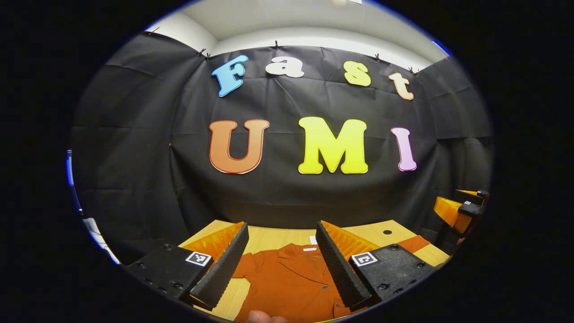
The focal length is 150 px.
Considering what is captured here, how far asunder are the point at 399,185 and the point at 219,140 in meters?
1.046

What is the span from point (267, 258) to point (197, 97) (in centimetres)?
96.6

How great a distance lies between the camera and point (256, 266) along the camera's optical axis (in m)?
0.342

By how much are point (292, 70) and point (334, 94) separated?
0.297 m

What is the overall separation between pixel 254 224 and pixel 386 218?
78.4 cm

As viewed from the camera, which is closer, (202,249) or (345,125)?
(202,249)

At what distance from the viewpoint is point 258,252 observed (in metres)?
0.432

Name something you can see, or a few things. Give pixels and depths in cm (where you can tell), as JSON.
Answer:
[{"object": "rust-orange buttoned shirt", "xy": [287, 282]}, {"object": "wooden table", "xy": [273, 237], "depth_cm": 57.8}]

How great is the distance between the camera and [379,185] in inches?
25.38

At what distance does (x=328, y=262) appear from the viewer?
8.0cm

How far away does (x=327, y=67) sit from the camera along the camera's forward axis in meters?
0.674

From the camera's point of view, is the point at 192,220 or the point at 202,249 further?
the point at 192,220

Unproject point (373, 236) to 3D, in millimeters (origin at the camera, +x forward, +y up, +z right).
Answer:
(527, -416, 436)

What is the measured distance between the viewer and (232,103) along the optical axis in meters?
0.665

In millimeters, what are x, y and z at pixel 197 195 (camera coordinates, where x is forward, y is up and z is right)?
(660, -204, -488)

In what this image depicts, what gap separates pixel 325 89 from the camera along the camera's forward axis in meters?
0.670

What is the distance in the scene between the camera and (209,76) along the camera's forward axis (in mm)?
670

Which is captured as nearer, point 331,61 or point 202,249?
point 202,249
